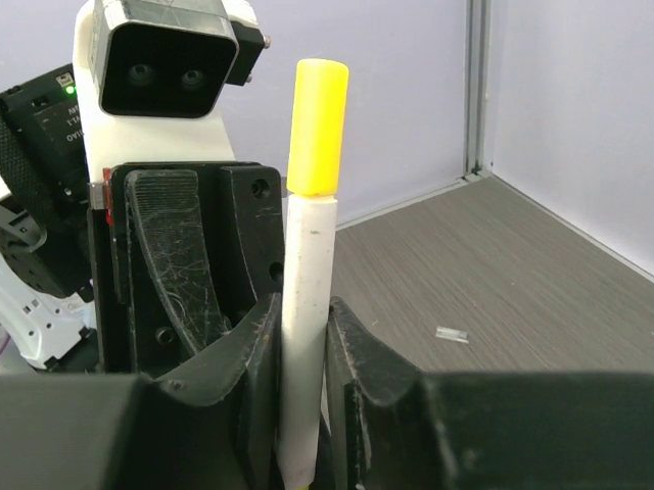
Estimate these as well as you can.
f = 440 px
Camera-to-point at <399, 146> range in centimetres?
Approximately 89.9 centimetres

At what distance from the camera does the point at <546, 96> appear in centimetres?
Approximately 73.2 centimetres

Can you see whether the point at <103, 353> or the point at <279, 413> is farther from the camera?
The point at <103, 353>

